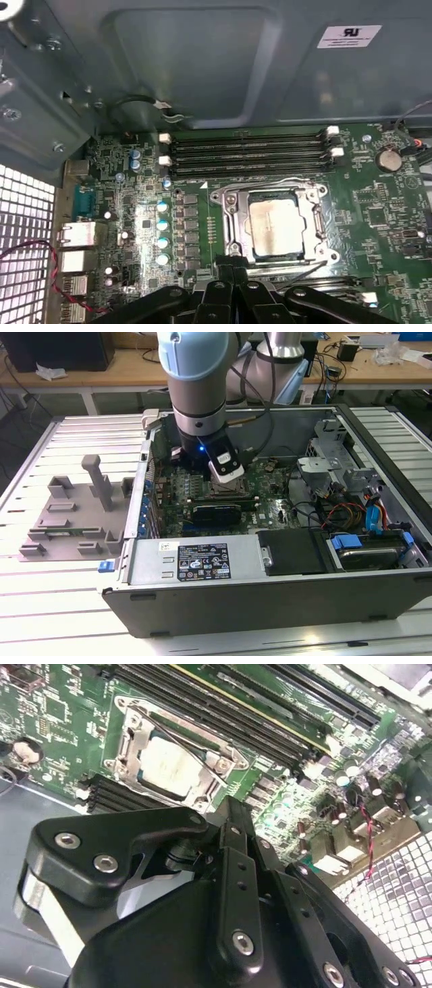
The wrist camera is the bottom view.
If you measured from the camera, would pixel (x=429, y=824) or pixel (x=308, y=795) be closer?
Pixel (x=429, y=824)

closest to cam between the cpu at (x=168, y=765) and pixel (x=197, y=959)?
Pixel (x=197, y=959)

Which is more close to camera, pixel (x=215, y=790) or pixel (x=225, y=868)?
Pixel (x=225, y=868)

